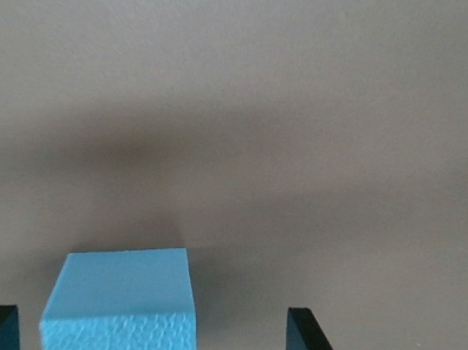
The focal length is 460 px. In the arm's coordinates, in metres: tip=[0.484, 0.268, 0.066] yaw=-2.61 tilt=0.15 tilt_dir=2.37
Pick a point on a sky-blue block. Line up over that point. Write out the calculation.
Sky-blue block: at (117, 321)
Where the gripper would land: (154, 317)
Gap right in the image ≈ -0.011 m
Gap up in the image ≈ 0.007 m
Image right, in the arm's axes = (cos(yaw), sin(yaw)) = (cos(-2.61), sin(-2.61)) = (-0.862, -0.507)
Image up, in the arm's axes = (-sin(yaw), cos(yaw)) = (0.507, -0.862)
Move = gap right * image right + gap up * image up = -0.011 * (-0.862, -0.507) + 0.007 * (0.507, -0.862) = (0.013, 0.000) m
New position = tip + move = (0.484, 0.268) + (0.013, 0.000) = (0.497, 0.268) m
Length of the move = sqrt(0.013^2 + 0.000^2) = 0.013 m
Already lined up (within 0.02 m)? 0.013 < 0.02, so yes
